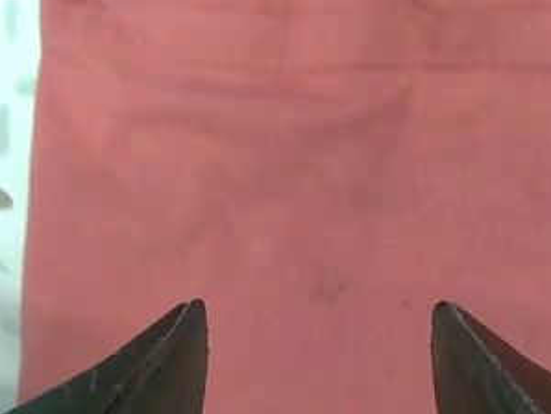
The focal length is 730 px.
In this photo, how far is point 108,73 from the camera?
0.976 feet

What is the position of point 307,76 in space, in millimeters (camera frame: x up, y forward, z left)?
(48, 268, -12)

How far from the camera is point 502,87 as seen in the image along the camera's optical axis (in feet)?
0.828

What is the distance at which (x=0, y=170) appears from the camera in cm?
31.9

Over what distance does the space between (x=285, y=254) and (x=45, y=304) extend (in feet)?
0.346

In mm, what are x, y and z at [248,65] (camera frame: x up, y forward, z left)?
(53, 276, 10)

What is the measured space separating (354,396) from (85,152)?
14.5 cm

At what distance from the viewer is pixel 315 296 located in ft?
0.916

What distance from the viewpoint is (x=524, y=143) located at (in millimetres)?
252

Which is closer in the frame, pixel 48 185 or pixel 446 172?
pixel 446 172

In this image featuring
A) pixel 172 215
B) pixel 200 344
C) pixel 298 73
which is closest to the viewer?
pixel 200 344

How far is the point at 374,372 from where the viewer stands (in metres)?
0.275

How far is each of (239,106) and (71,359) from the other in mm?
126

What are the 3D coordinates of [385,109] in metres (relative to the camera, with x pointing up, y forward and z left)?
(0.035, 0.264, -0.040)

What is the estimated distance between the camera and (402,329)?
27.0cm

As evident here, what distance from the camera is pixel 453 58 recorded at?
0.256 m

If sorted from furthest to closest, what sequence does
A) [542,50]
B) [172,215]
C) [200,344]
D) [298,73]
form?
[172,215] > [298,73] > [542,50] > [200,344]

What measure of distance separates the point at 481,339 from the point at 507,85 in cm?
15.8

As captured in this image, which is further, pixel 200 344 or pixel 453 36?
pixel 453 36

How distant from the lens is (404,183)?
0.871ft

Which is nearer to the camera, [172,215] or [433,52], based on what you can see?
[433,52]

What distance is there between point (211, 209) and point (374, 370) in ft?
0.291

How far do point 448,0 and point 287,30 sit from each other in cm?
5.9
